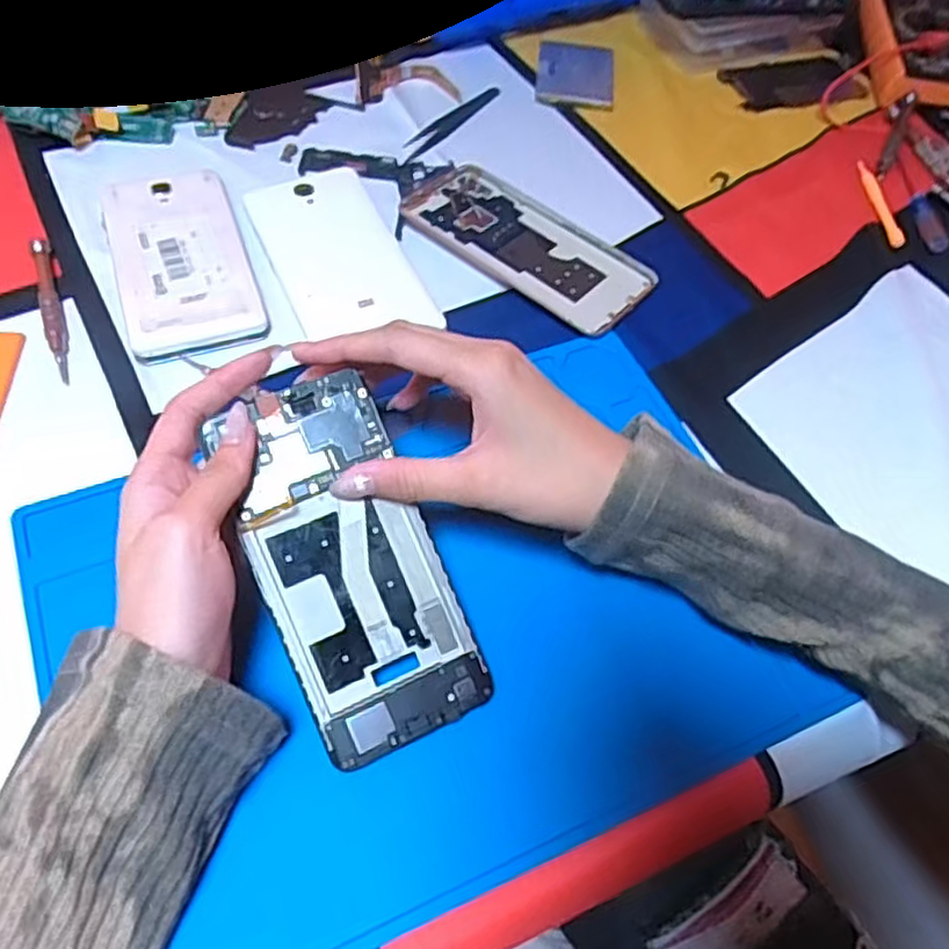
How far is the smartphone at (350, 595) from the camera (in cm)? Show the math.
Edges: (259, 391), (411, 741)
Physical size across the view ≈ 15.6 cm
Size in pixels = √((411 - 259)² + (741 - 391)²) = 382 px
Focal length ≈ 760 px
Depth = focal length × physical size / size in pixels = 760 × 15.6 / 382 = 31.0 cm
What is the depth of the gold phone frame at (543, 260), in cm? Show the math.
Edges: (417, 180), (633, 308)
Physical size across the view ≈ 15.4 cm
Size in pixels = √((633 - 417)² + (308 - 180)²) = 251 px
Depth = focal length × physical size / size in pixels = 760 × 15.4 / 251 = 46.6 cm
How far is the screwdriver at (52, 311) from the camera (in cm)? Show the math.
Edges: (36, 239), (68, 385)
Physical size across the view ≈ 8.1 cm
Size in pixels = √((68 - 36)² + (385 - 239)²) = 149 px
Depth = focal length × physical size / size in pixels = 760 × 8.1 / 149 = 41.3 cm
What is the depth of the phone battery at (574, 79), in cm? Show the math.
Edges: (536, 75), (614, 75)
Physical size across the view ≈ 5.8 cm
Size in pixels = 614 - 536 = 78 px
Depth = focal length × physical size / size in pixels = 760 × 5.8 / 78 = 56.5 cm
